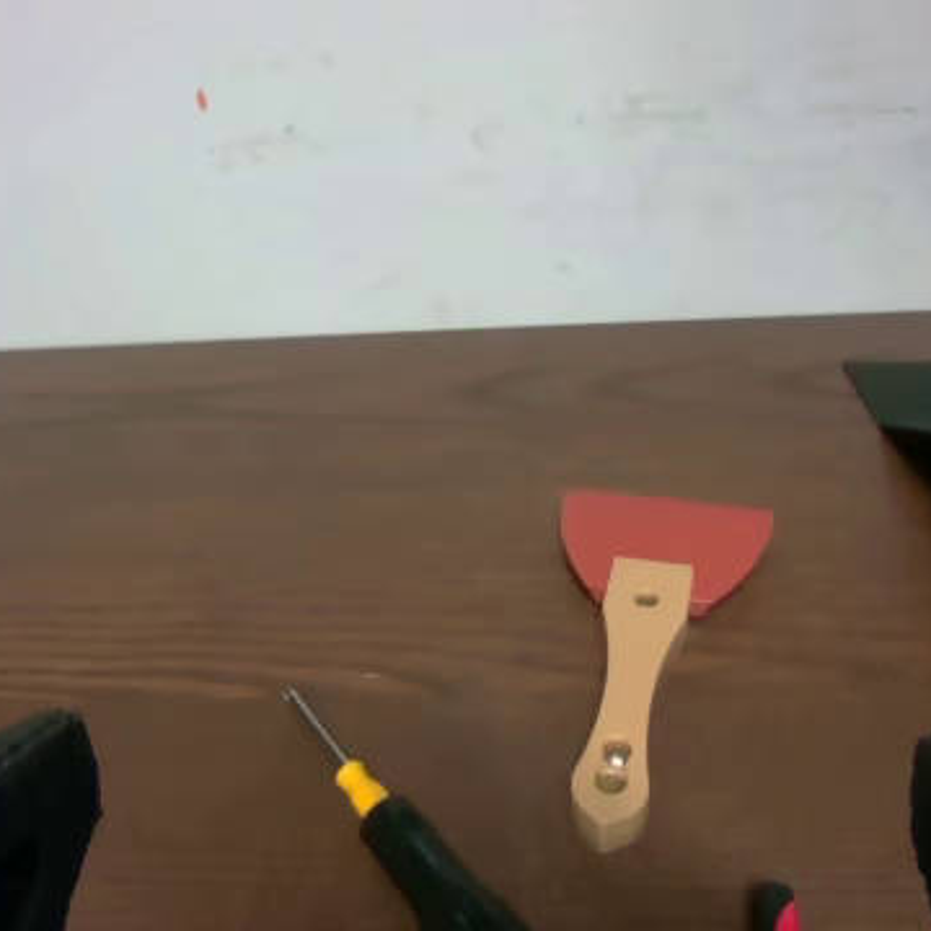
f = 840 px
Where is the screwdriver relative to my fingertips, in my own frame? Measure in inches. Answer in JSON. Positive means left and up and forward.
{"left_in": 1.2, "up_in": -5.6, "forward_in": 4.1}
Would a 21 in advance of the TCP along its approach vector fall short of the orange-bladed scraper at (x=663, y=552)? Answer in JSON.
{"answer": false}
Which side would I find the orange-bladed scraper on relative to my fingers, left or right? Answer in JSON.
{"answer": "right"}
